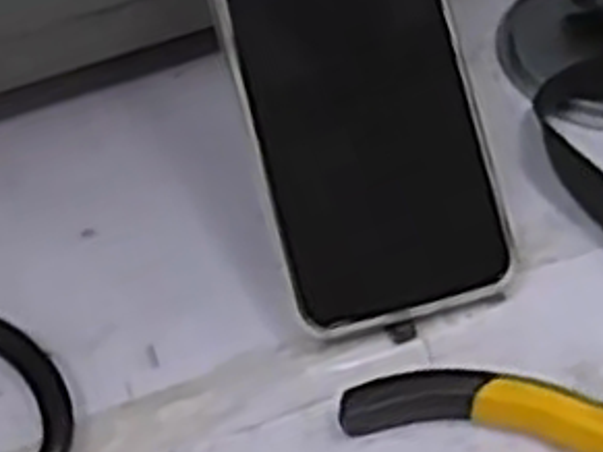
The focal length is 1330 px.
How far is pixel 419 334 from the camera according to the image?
0.425 meters

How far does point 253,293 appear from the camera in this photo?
43.3cm

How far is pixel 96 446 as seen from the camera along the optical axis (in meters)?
0.398

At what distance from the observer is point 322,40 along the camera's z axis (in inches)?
16.77

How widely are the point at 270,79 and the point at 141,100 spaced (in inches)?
3.26

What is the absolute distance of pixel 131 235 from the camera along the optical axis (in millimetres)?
446

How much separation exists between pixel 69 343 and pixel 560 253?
164 millimetres

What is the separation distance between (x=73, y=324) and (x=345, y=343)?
0.282 ft

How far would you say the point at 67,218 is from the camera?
451 mm

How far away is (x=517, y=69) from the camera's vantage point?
0.502 m

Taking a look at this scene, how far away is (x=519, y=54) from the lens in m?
0.505

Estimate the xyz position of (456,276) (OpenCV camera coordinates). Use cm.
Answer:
(5.0, 1.6, 42.5)

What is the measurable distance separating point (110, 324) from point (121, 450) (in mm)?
45

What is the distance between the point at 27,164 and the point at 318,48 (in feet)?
0.379

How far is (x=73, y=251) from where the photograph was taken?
441mm

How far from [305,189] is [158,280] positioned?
0.059m

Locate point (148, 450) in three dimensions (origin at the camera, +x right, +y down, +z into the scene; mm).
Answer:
(-45, 66, 397)

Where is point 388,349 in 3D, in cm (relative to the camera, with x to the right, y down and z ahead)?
(2.7, 3.9, 42.1)
